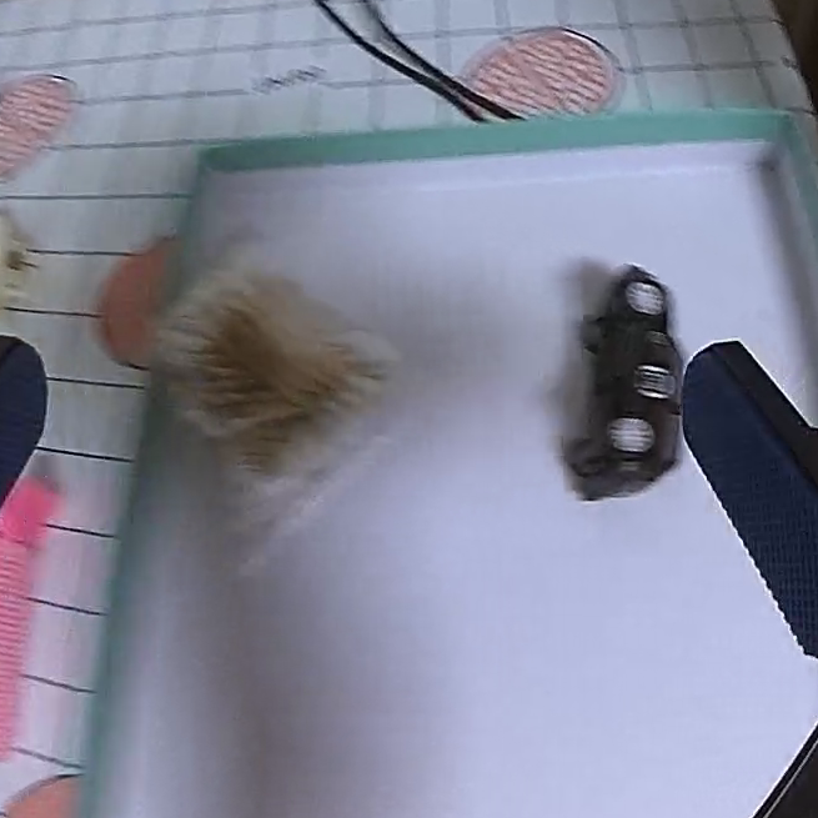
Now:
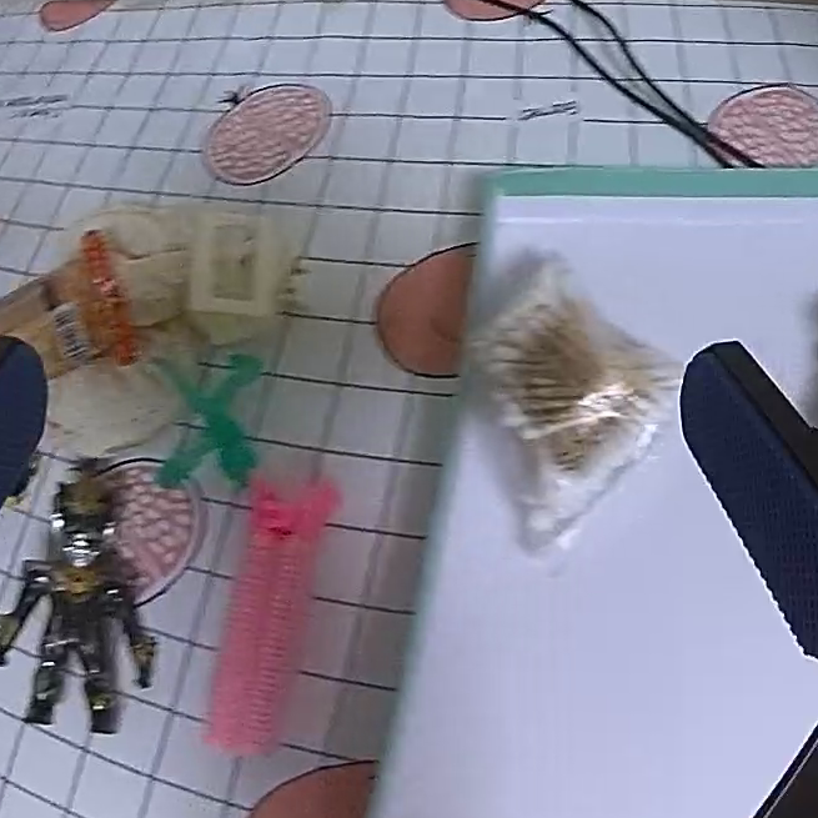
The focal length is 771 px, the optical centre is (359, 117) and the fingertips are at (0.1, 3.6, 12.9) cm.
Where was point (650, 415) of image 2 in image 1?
[354, 406]
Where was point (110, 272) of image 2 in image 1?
out of view
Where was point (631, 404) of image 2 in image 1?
[330, 394]
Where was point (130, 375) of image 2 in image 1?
out of view
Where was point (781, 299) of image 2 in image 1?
[533, 269]
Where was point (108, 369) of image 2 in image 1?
out of view
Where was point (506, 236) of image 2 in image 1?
[213, 216]
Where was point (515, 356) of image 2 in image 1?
[195, 345]
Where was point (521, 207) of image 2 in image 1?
[232, 184]
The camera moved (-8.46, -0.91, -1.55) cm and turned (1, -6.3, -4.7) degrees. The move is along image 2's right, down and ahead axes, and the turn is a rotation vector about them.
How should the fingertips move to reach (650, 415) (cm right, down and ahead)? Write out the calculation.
Match in image 1: (354, 406)
Lens distortion: too large to triangulate
Depth ≈ 23.2 cm
Right of the camera ≈ 9.8 cm
Down from the camera ≈ 10.0 cm
From the fingertips = (right, down, depth) - fingertips = (9.8, 10.0, 23.2) - (0.1, 3.6, 12.9) = (9.7, 6.4, 10.3) cm
Would the fingertips close on that exact spot? no
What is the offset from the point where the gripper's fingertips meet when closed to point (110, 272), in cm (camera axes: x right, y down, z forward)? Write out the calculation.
Match in image 1: out of view, so can't triangulate
Depth ≈ 28.8 cm
Right of the camera ≈ -9.8 cm
Down from the camera ≈ 6.1 cm
From the fingertips = (right, down, depth) - fingertips = (-9.8, 6.1, 28.8) - (0.1, 3.6, 12.9) = (-9.9, 2.5, 15.9) cm
Would the fingertips close on that exact spot? no
